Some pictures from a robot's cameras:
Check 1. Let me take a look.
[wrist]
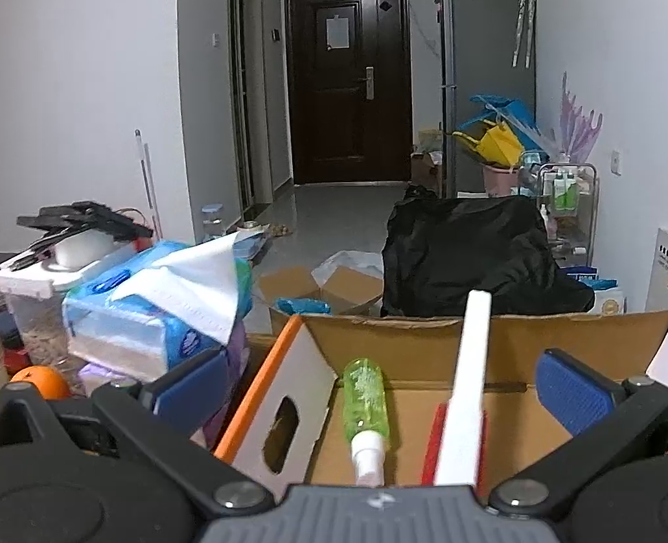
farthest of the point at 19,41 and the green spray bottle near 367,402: The point at 19,41.
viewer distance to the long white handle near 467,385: 27.5 cm.
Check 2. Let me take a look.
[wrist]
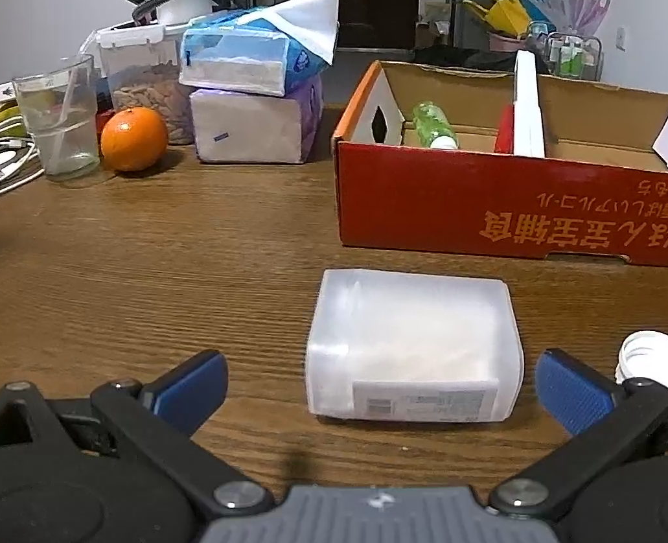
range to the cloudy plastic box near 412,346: 17.7 cm.
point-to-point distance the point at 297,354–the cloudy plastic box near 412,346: 7.2 cm.
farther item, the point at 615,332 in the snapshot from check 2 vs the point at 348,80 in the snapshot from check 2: The point at 348,80 in the snapshot from check 2.
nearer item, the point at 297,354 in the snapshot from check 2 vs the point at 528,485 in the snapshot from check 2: The point at 528,485 in the snapshot from check 2.
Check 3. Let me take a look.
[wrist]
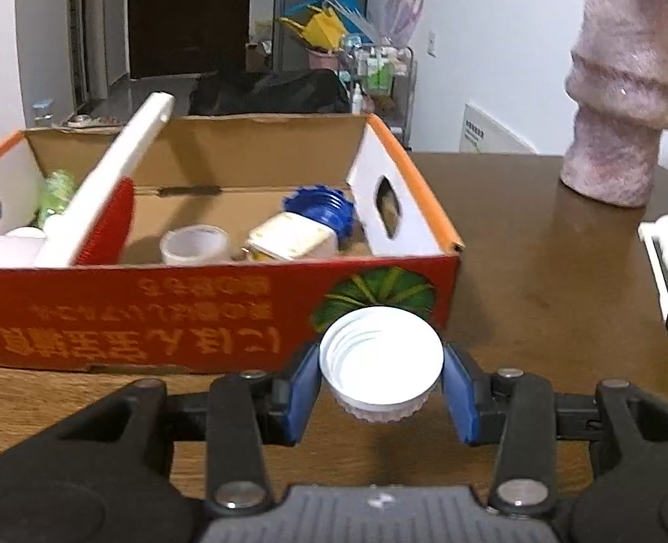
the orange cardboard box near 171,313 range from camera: 21.1 cm.
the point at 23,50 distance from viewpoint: 201.2 cm.
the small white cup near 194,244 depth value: 30.5 cm.
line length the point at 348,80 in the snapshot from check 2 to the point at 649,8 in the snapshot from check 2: 239.4 cm.
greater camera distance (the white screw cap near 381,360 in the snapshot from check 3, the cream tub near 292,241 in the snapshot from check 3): The cream tub.
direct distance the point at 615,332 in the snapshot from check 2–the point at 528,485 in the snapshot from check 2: 20.5 cm.
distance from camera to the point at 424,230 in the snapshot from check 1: 137.4 cm.
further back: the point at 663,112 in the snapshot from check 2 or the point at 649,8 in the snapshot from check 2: The point at 649,8 in the snapshot from check 2.
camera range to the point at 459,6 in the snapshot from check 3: 135.4 cm.
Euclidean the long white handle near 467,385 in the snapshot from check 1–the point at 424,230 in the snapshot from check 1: 113.0 cm.
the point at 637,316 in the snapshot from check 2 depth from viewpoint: 23.4 cm.
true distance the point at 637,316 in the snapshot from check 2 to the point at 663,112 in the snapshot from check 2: 30.1 cm.
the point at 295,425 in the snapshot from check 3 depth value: 10.7 cm.
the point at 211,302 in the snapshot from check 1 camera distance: 35.4 cm.
